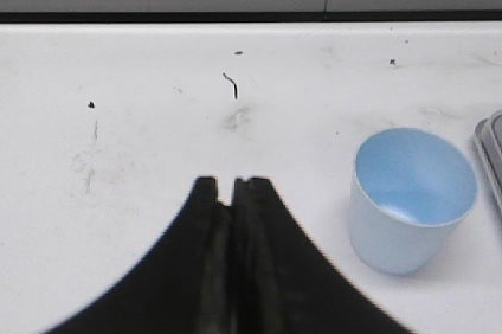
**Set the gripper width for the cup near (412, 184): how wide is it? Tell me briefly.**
Approximately 7.1 cm.

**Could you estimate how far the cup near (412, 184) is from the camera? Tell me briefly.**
It's 41.2 cm away.

